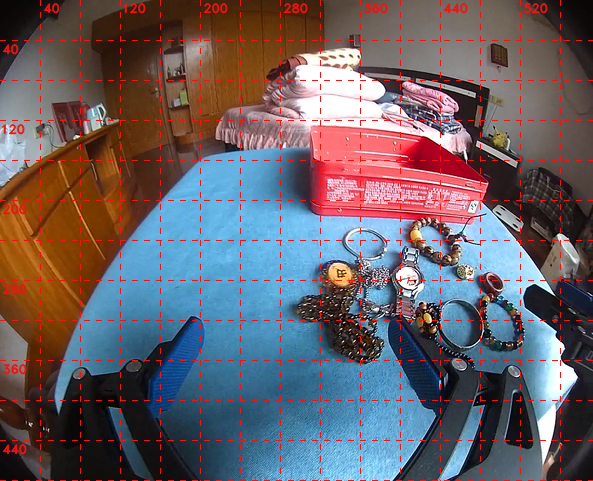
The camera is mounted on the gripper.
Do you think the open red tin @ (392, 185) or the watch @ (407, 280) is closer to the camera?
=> the watch
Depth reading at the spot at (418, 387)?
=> roughly 2.7 inches
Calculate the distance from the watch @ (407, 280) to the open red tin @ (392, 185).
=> roughly 4.4 inches
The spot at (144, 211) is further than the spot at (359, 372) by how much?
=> roughly 48.6 inches
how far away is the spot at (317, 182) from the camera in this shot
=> roughly 9.4 inches
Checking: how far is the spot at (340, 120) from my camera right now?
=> roughly 42.3 inches
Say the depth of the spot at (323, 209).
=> roughly 10.2 inches
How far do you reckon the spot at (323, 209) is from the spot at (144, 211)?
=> roughly 63.0 inches
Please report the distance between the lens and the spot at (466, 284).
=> roughly 6.9 inches
